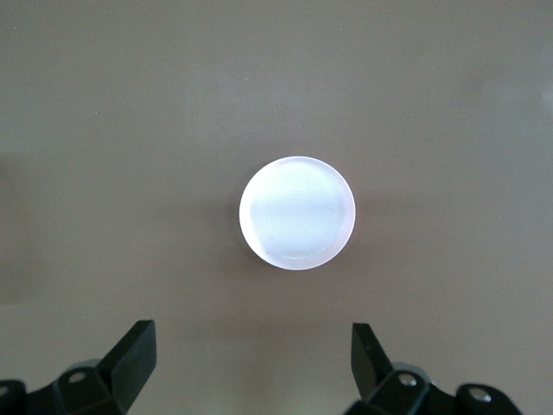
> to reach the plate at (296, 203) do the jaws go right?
yes
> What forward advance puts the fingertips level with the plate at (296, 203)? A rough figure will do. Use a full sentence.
Measured along the approach axis, the fingertips are short of the plate at (296, 203) by 39 cm.
